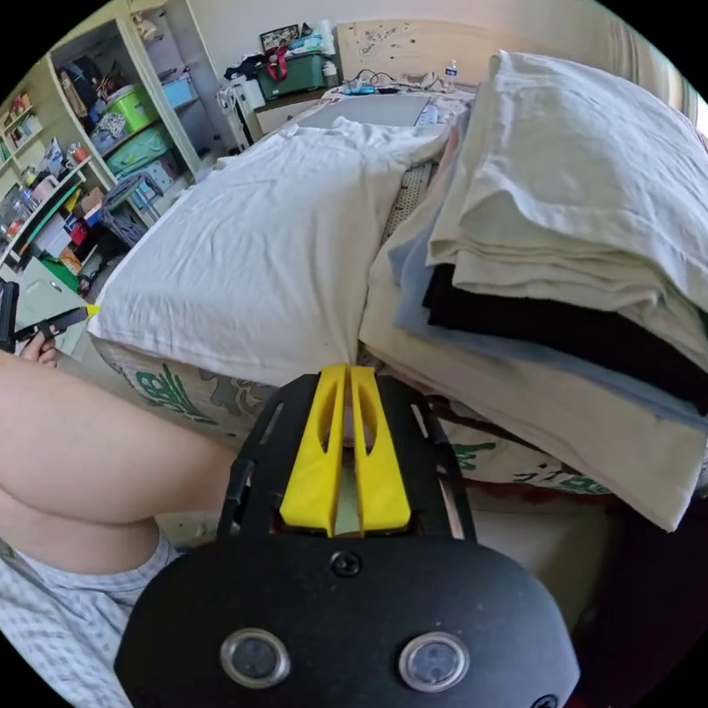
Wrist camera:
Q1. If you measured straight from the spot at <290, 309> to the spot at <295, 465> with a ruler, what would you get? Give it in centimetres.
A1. 20.8 cm

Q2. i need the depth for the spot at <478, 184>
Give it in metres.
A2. 0.111 m

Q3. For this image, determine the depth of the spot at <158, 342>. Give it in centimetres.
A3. 30.3 cm

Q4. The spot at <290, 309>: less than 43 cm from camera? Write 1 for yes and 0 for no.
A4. 1

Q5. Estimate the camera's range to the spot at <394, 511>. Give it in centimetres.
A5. 5.7 cm

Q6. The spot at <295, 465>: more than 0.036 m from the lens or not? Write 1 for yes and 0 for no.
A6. 1

